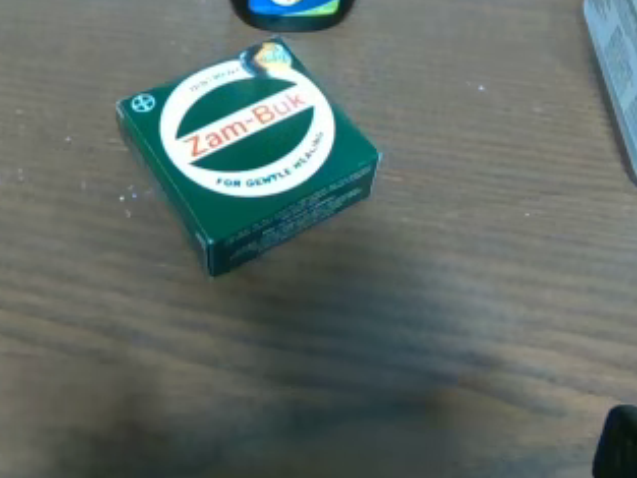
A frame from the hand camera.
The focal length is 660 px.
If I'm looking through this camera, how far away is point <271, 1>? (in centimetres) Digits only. 25.4
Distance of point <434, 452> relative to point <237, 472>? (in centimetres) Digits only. 5.7
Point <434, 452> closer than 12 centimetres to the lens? Nope
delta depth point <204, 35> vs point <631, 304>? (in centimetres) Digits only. 3.9
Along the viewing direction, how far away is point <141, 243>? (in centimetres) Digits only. 21.6
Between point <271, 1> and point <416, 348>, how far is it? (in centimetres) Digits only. 14.3
